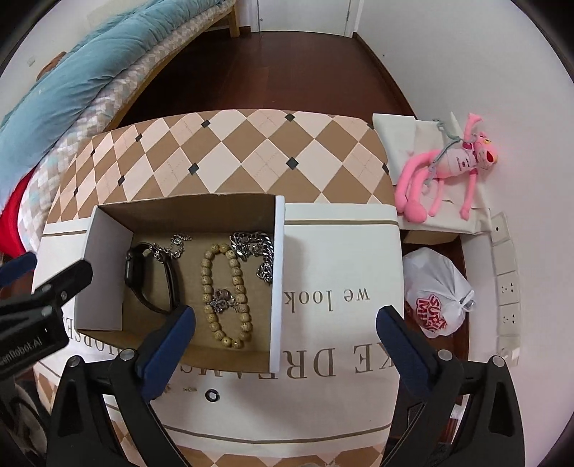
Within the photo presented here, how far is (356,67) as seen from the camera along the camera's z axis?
1083mm

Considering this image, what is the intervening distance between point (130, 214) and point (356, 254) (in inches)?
8.84

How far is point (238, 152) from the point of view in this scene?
0.251 metres

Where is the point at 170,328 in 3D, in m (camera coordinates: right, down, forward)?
(-0.049, 0.036, 0.082)

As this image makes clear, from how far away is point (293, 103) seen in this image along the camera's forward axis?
35.78 inches

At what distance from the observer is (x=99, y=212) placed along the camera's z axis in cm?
15.4

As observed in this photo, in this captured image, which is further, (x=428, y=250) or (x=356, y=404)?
(x=428, y=250)

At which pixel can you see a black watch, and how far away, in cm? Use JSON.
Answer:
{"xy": [151, 280], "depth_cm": 19.9}

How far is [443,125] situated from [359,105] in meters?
0.513

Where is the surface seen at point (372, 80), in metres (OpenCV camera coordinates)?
(0.554, -1.030, 1.031)

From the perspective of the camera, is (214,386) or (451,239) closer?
(214,386)

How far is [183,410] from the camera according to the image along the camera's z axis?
15.9cm

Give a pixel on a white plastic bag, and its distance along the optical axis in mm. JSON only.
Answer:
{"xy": [436, 295], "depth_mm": 477}

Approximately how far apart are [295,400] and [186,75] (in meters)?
1.654

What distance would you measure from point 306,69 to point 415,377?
1480 millimetres

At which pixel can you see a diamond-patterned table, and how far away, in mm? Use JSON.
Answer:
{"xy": [251, 151], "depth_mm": 252}

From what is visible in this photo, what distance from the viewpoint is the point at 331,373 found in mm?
177

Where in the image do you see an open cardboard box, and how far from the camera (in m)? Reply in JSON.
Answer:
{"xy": [276, 280], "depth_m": 0.134}

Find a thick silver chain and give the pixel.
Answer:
[257, 252]

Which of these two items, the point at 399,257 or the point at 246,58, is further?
the point at 246,58

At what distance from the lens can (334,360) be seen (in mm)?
181

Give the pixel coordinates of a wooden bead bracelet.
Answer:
(224, 295)

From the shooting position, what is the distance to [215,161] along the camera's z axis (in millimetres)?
247
